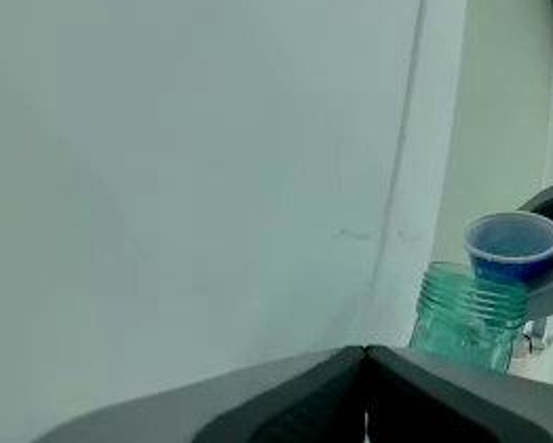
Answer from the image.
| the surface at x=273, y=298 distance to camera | 222 mm |
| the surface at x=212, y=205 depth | 189 mm |
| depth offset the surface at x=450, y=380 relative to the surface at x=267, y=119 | -120 mm |
